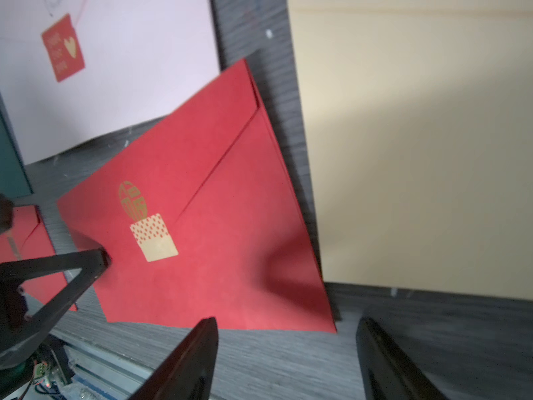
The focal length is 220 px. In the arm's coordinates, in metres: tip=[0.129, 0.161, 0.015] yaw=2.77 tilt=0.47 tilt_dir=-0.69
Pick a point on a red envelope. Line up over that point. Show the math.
Red envelope: pixel (188, 207)
Where the gripper would land: (305, 311)
Error right in the picture ≈ -0.066 m
Error up in the picture ≈ 0.038 m
Picture right, in the arm's axes = (cos(yaw), sin(yaw)) = (cos(2.77), sin(2.77)) = (-0.932, 0.363)
Picture up, in the arm's axes = (-sin(yaw), cos(yaw)) = (-0.363, -0.932)
Move = error right × picture right + error up × picture up = -0.066 × (-0.932, 0.363) + 0.038 × (-0.363, -0.932) = (0.048, -0.059) m
Target = tip + move = (0.129, 0.161) + (0.048, -0.059) = (0.177, 0.102) m
Length of the move = √(0.048² + (-0.059)²) = 0.076 m
Lined up before moving (within 0.02 m)? 0.076 ≥ 0.02, so no
